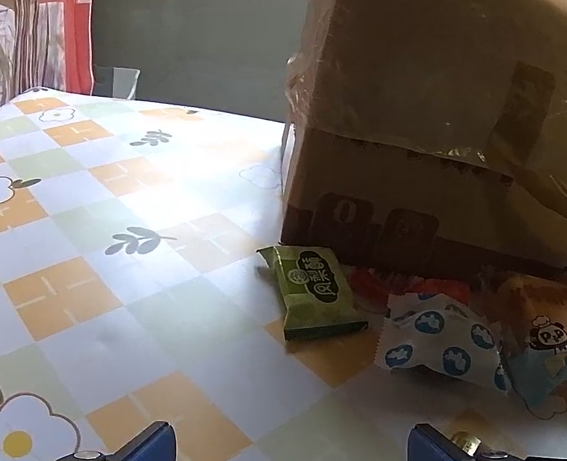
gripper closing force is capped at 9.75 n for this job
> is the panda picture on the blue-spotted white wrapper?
no, the panda is on the orange-brown packet at the right edge.
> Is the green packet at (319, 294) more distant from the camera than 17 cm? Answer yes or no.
Yes
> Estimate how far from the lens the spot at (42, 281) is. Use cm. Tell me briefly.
The spot at (42, 281) sits about 26.2 cm away.
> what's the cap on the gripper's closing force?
9.75 n
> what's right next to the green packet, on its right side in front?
a white packet with blue spots
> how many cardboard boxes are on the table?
just one
